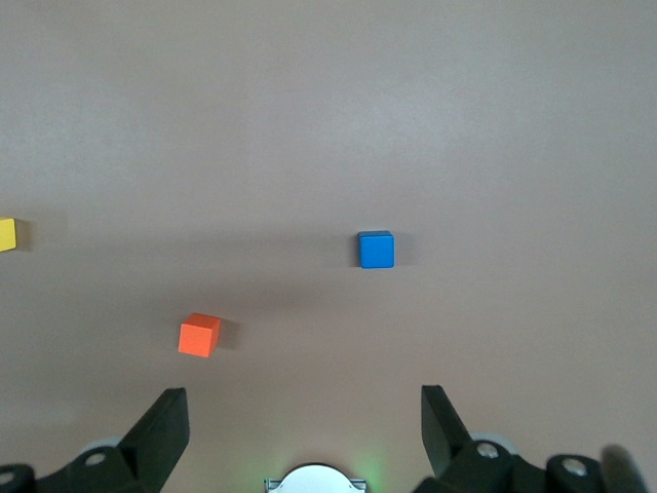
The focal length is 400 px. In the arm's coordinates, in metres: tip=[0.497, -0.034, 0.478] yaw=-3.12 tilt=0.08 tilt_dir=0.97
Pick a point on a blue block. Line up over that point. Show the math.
Blue block: at (377, 243)
Where the gripper would land: (335, 230)
Offset right in the picture ≈ 0.063 m
Offset up in the picture ≈ -0.014 m
Picture right, in the arm's axes = (cos(yaw), sin(yaw)) = (cos(-3.12), sin(-3.12)) = (-1.000, -0.022)
Picture up, in the arm's axes = (-sin(yaw), cos(yaw)) = (0.022, -1.000)
Move = offset right * picture right + offset up * picture up = 0.063 * (-1.000, -0.022) + (-0.014) * (0.022, -1.000) = (-0.063, 0.013) m
Target = tip + move = (0.497, -0.034) + (-0.063, 0.013) = (0.434, -0.021) m
Length of the move = sqrt((-0.063)^2 + 0.013^2) = 0.064 m
Lined up before the move (within 0.02 m)? 0.064 >= 0.02, so no
